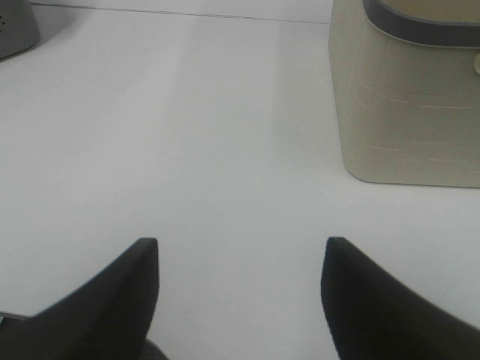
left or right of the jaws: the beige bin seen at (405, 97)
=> My answer: right.
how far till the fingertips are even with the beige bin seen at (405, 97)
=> Approximately 232 mm.
